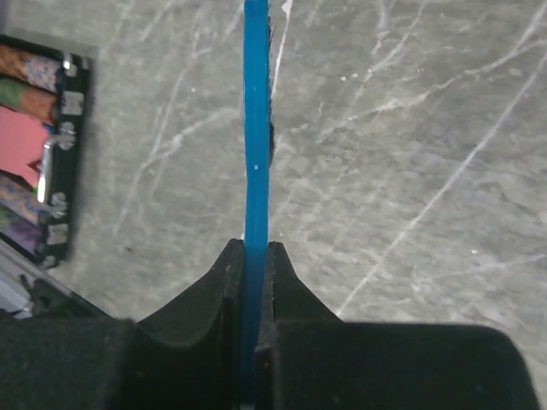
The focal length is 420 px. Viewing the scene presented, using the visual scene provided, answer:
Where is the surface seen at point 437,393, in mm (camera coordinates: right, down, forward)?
(12, 14, 30)

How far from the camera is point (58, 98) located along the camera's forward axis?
0.51 metres

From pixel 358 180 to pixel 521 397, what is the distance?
342mm

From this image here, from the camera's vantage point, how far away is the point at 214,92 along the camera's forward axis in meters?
0.44

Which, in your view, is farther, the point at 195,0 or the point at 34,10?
the point at 34,10

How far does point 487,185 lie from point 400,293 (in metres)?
0.11

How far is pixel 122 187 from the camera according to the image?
0.53m

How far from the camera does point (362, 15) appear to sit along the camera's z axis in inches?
13.68

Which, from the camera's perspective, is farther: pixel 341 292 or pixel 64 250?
pixel 64 250

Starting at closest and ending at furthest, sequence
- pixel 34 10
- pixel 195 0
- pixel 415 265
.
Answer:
pixel 415 265
pixel 195 0
pixel 34 10

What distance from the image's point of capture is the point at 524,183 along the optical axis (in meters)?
0.30

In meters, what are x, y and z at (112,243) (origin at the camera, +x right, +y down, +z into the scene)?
(-0.214, 0.051, 0.552)

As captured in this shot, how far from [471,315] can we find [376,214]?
0.11m

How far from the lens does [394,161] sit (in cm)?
34.8

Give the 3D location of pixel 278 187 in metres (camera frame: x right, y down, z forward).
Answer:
(0.005, -0.017, 0.409)

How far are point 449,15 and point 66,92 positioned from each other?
0.44 meters

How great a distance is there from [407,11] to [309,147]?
0.14m

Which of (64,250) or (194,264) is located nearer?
(194,264)

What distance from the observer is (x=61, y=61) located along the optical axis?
0.51 metres

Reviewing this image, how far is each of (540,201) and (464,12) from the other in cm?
15.1

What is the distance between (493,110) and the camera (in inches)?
12.02

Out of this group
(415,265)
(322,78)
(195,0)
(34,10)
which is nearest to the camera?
(415,265)

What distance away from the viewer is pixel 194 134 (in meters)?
0.46
